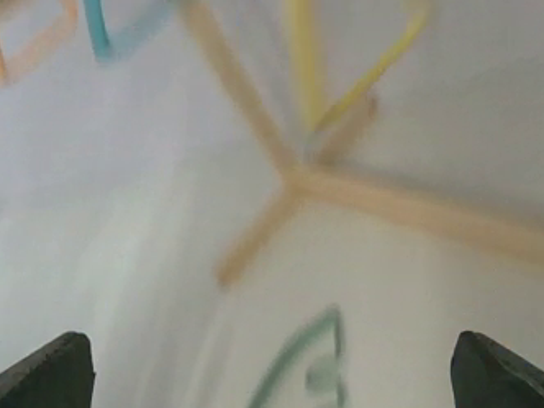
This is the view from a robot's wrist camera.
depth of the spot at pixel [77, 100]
915 mm

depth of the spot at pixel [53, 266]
913 mm

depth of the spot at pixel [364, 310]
620 mm

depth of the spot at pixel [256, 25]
777 mm

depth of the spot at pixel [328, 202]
740 mm

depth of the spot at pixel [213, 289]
733 mm

